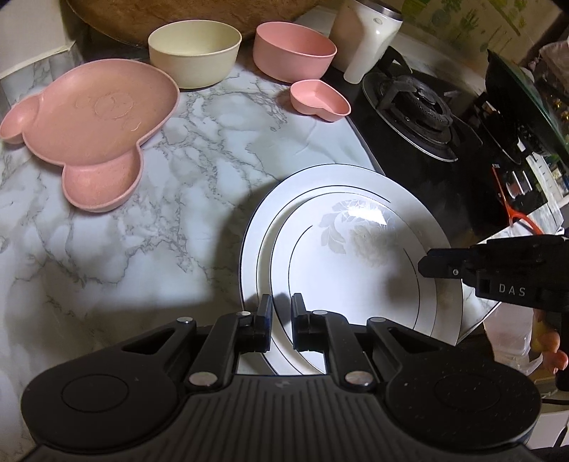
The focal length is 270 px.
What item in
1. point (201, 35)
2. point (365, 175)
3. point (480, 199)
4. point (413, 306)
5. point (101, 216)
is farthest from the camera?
point (480, 199)

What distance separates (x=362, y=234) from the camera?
0.737 feet

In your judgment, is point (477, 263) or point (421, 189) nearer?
point (477, 263)

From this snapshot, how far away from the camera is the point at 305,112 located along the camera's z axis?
28.6 centimetres

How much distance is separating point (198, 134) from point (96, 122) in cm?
12.0

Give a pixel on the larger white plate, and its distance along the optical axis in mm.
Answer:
(254, 245), 173 mm

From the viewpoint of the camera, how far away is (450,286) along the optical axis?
206mm

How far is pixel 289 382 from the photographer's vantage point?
59 millimetres

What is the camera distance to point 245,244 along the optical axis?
0.553 feet

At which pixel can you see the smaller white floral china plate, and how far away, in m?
(355, 256), 0.216 m

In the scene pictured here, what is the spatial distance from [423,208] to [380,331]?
0.187m

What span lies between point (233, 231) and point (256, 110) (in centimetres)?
15.4

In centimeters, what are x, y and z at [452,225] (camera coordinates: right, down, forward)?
(21.0, -1.3, 27.8)

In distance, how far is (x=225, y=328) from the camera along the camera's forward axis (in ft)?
0.288

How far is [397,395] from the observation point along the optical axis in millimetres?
50

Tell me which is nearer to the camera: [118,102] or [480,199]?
[118,102]

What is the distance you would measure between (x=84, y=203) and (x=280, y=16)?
35.8cm

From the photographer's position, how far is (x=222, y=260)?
0.199m

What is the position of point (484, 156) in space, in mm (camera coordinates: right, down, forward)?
(408, -160, 402)
